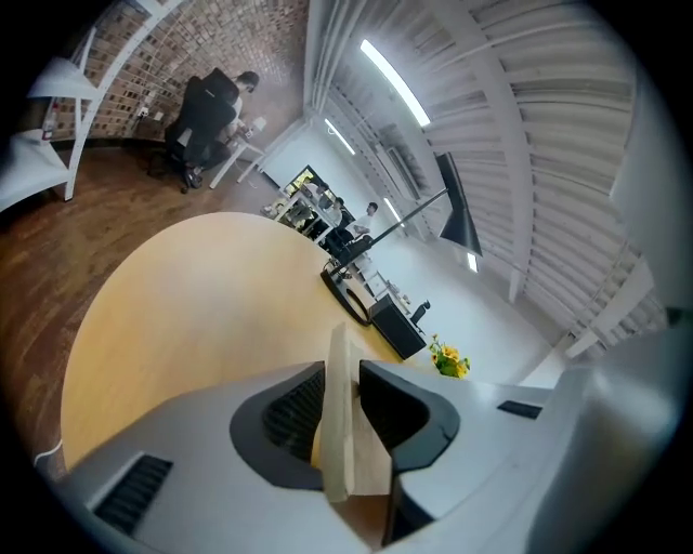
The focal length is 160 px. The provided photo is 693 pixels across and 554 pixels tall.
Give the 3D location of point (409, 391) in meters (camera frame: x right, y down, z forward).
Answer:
(0.029, 0.054, 0.062)

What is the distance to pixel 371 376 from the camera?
0.272 ft

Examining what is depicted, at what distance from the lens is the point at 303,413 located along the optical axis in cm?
7.4

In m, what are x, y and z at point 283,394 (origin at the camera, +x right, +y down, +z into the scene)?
(-0.028, 0.053, 0.059)

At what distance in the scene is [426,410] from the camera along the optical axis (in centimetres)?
5.1

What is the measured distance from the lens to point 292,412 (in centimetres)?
6.5

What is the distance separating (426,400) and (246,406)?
72 millimetres

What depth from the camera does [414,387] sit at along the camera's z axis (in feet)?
0.21

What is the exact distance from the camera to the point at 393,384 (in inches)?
2.71

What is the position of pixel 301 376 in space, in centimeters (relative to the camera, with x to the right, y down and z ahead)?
(-2.5, 5.6, 7.9)

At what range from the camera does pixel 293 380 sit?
7.3cm

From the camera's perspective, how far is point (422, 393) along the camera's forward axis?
0.06 m

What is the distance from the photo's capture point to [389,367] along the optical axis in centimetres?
8.7
